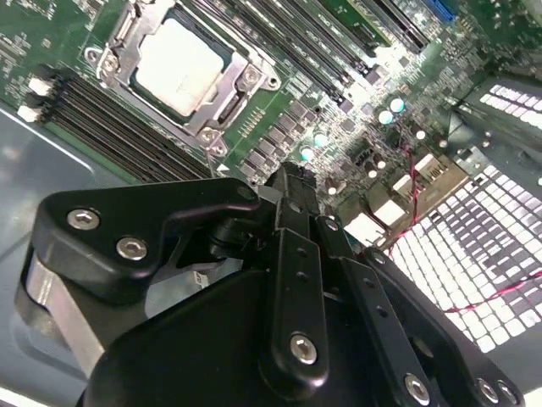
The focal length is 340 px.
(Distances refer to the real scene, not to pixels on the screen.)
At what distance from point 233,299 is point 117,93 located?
0.597ft

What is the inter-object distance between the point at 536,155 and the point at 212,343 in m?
0.173

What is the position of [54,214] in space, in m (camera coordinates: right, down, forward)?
(-0.044, 0.002, 0.068)

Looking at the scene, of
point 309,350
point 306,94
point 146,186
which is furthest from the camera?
point 306,94

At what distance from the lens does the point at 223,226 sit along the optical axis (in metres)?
0.104

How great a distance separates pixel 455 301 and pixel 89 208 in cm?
15.2

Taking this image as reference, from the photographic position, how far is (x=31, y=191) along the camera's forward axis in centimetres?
18.6

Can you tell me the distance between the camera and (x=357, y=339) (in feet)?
0.257

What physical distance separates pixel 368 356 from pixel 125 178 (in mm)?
212

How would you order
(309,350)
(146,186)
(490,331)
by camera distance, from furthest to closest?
(490,331) > (146,186) > (309,350)

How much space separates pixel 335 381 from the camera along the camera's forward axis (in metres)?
0.067

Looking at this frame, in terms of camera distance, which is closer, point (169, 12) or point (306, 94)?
point (169, 12)

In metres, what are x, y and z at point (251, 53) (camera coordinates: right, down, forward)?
(-0.011, -0.085, 0.193)

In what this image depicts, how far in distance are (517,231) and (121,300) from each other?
16.1 centimetres

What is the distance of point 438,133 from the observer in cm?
21.0

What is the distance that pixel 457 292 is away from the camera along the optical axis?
0.499 feet

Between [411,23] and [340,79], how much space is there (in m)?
0.045

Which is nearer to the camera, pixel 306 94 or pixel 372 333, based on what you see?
pixel 372 333

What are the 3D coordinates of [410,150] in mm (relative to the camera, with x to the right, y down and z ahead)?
(91, -33, 217)

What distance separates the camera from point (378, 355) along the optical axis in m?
0.070

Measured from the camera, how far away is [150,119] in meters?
0.215

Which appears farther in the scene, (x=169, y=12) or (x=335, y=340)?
(x=169, y=12)

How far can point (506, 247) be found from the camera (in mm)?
146
